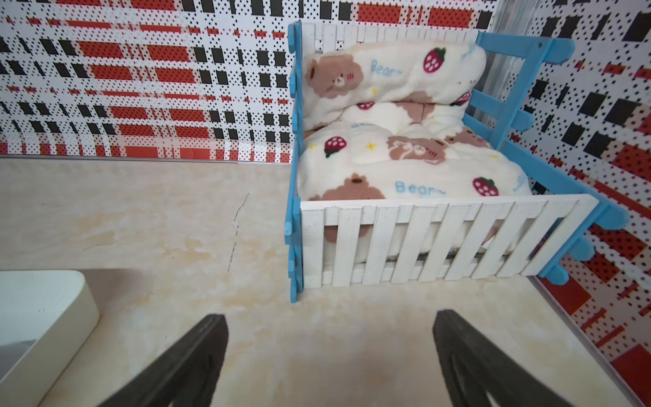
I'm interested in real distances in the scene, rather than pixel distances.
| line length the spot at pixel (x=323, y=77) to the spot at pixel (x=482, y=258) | 29.1 centimetres |
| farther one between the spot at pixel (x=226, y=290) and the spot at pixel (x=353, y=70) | the spot at pixel (x=353, y=70) |
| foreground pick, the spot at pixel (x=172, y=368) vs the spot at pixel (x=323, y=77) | the spot at pixel (x=172, y=368) |
